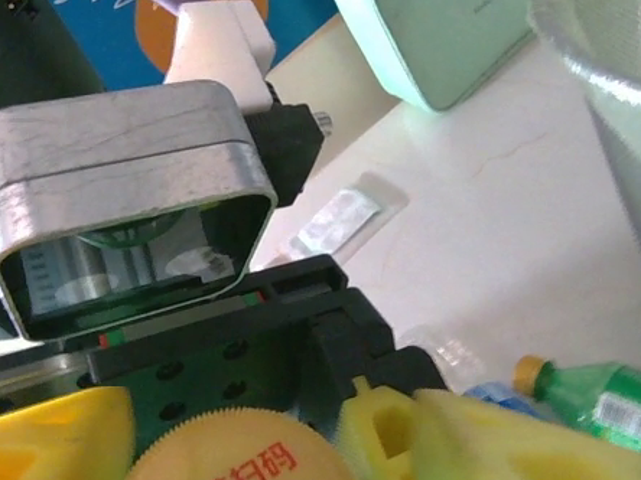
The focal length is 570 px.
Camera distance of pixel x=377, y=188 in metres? ~0.670 metres
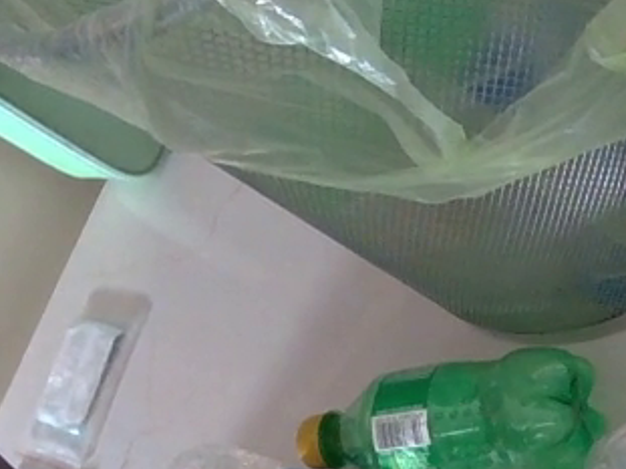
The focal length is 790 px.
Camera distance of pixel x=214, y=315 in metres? ~0.584 metres
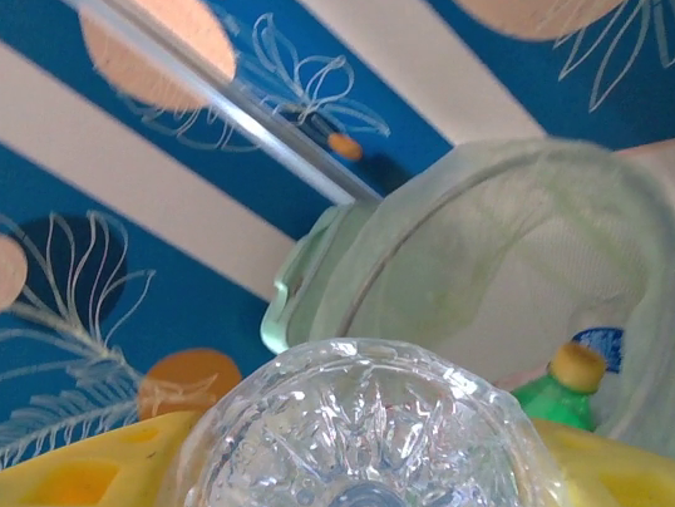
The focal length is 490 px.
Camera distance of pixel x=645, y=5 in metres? ~0.350 metres
